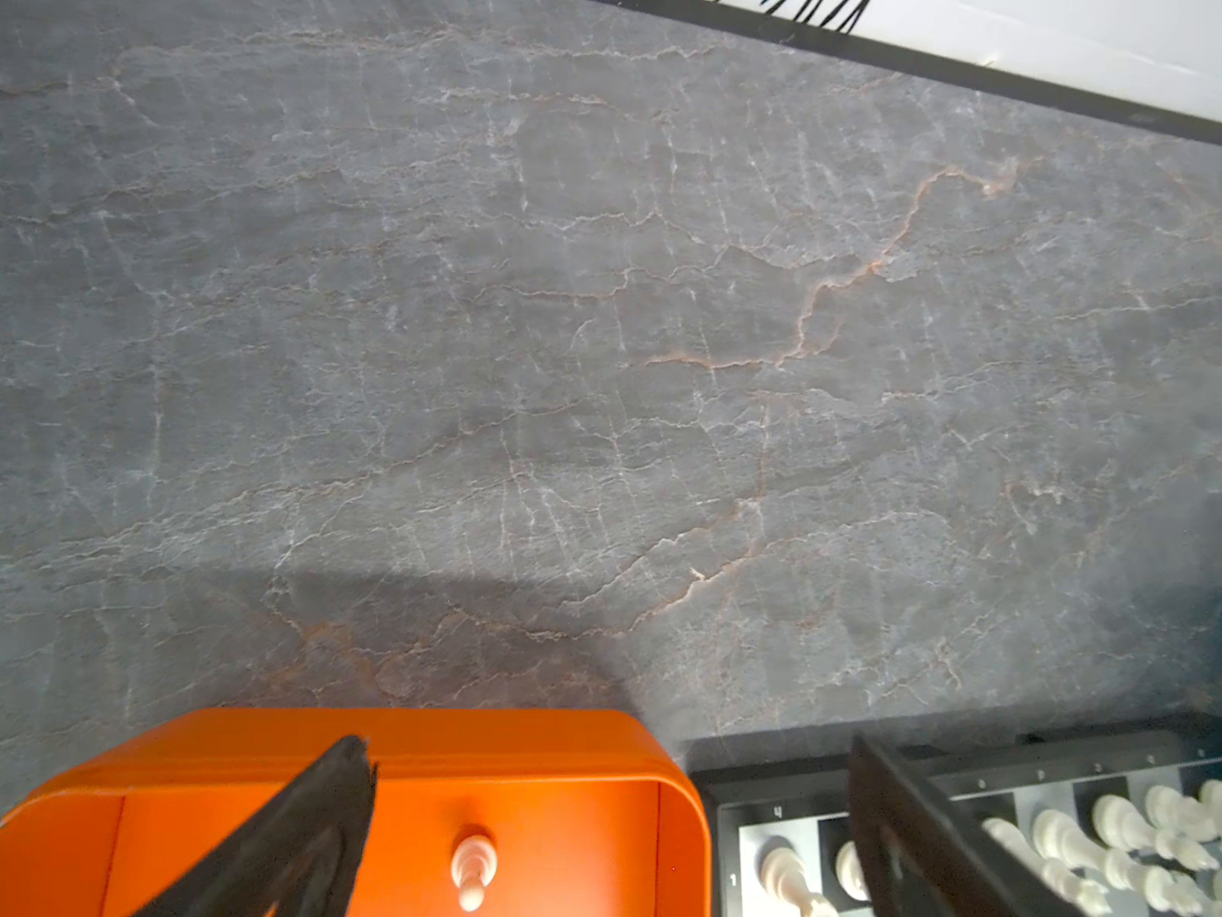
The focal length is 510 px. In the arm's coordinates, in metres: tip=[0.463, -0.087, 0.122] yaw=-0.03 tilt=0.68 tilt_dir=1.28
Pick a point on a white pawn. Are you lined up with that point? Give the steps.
White pawn: pixel (1123, 826)
Spot straight below the gripper: (547, 659)
Gap right in the picture ≈ 0.242 m
Gap up in the picture ≈ -0.069 m
Picture right, in the arm's axes = (cos(yaw), sin(yaw)) = (cos(-0.03), sin(-0.03)) = (1.000, -0.030)
Picture up, in the arm's axes = (-sin(yaw), cos(yaw)) = (0.030, 1.000)
Move = gap right × picture right + gap up × picture up = 0.242 × (1.000, -0.030) + (-0.069) × (0.030, 1.000) = (0.240, -0.076) m
Target = tip + move = (0.463, -0.087) + (0.240, -0.076) = (0.703, -0.163) m
Length of the move = √(0.240² + (-0.076)²) = 0.252 m
Lined up (within 0.02 m)? 0.252 ≥ 0.02, so no
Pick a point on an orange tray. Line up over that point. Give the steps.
Orange tray: pixel (583, 804)
Spot straight below the gripper: (547, 659)
Gap right in the picture ≈ 0.014 m
Gap up in the picture ≈ -0.049 m
Picture right, in the arm's axes = (cos(yaw), sin(yaw)) = (cos(-0.03), sin(-0.03)) = (1.000, -0.030)
Picture up, in the arm's axes = (-sin(yaw), cos(yaw)) = (0.030, 1.000)
Move = gap right × picture right + gap up × picture up = 0.014 × (1.000, -0.030) + (-0.049) × (0.030, 1.000) = (0.013, -0.049) m
Target = tip + move = (0.463, -0.087) + (0.013, -0.049) = (0.476, -0.136) m
Length of the move = √(0.013² + (-0.049)²) = 0.051 m
Lined up before the move (within 0.02 m)? 0.051 ≥ 0.02, so no
